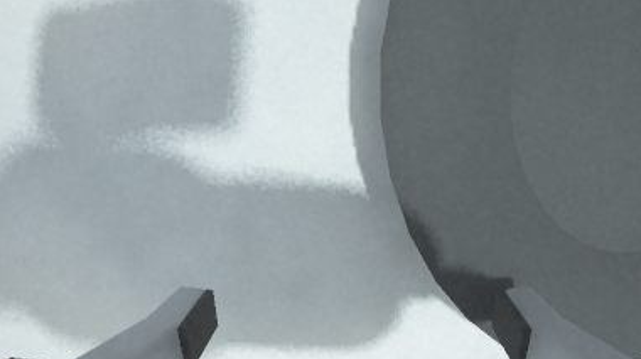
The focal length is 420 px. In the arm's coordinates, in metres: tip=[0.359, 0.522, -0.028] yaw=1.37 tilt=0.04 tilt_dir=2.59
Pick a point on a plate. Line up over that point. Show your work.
Plate: at (587, 93)
Going straight down, the gripper lands at: (354, 285)
Offset right in the image ≈ 0.074 m
Offset up in the image ≈ 0.061 m
Image right, in the arm's axes = (cos(yaw), sin(yaw)) = (cos(1.37), sin(1.37)) = (0.199, 0.980)
Image up, in the arm's axes = (-sin(yaw), cos(yaw)) = (-0.980, 0.199)
Move = offset right × image right + offset up × image up = 0.074 × (0.199, 0.980) + 0.061 × (-0.980, 0.199) = (-0.045, 0.085) m
Target = tip + move = (0.359, 0.522) + (-0.045, 0.085) = (0.314, 0.607) m
Length of the move = √((-0.045)² + 0.085²) = 0.096 m
Lined up to begin with (within 0.02 m)? 0.096 ≥ 0.02, so no
